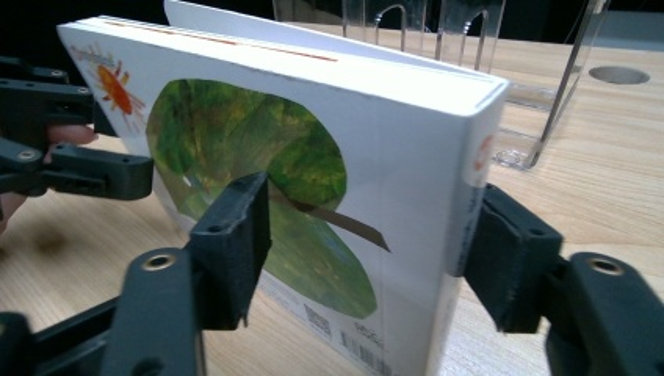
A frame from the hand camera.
How far from the camera would you say pixel 356,206 is? Measure in millimetres. Reply in plain English.
Answer: The camera depth at pixel 356,206 is 80 millimetres.
Would pixel 592,198 be more than 100 millimetres from the camera in this shot? Yes or no?
Answer: Yes
How far apart are pixel 398,312 and pixel 356,206 in real space, point to point? Measure in millimetres. Reply in plain English.
Answer: The vector from pixel 398,312 to pixel 356,206 has a length of 33 millimetres.
